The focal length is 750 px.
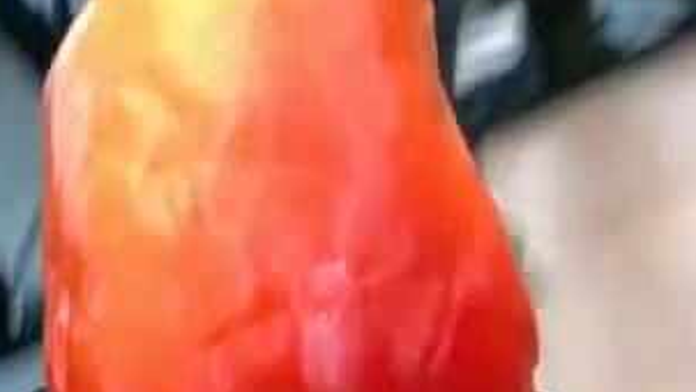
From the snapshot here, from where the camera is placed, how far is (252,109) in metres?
0.080

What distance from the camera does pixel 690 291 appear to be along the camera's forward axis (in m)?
0.455

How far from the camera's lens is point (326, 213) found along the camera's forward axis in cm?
7.8

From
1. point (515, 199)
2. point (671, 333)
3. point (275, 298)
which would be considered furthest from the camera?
point (515, 199)

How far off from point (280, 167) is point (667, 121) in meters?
0.545

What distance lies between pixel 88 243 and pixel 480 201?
0.044 meters

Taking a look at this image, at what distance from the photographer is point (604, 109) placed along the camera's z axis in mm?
615

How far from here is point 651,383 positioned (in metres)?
0.419

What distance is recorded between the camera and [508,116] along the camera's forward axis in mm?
662

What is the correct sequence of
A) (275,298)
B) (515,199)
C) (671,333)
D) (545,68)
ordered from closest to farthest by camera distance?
1. (275,298)
2. (671,333)
3. (515,199)
4. (545,68)

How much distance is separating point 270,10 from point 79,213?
31 millimetres

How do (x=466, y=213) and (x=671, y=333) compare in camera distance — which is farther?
(x=671, y=333)

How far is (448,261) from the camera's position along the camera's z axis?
8.1 centimetres

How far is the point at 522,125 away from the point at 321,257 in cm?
59.3

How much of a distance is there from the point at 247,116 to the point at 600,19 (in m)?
0.609

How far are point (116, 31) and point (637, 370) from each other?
0.402 metres

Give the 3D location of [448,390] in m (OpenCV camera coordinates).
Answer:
(0.010, 0.020, 0.078)

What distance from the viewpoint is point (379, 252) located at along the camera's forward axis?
78 millimetres

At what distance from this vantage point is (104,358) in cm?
7.5

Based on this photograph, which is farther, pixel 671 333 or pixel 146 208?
pixel 671 333

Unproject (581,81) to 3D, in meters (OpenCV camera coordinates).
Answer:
(0.179, -0.087, 0.648)

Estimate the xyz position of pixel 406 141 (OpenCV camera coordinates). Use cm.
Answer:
(0.6, -0.6, 8.4)
